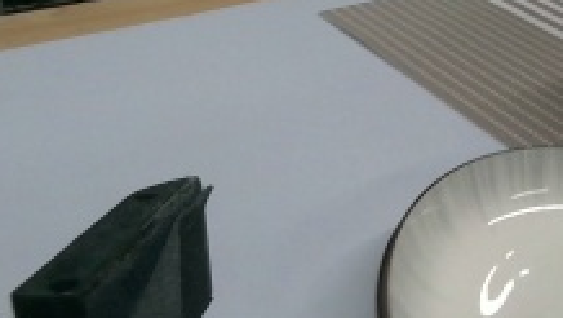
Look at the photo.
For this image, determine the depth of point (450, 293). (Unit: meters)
0.209
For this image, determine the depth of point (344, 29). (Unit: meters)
0.418
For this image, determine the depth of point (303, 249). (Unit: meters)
0.248
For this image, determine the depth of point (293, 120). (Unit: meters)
0.327
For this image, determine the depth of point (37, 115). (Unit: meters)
0.328
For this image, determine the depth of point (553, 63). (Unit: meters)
0.385
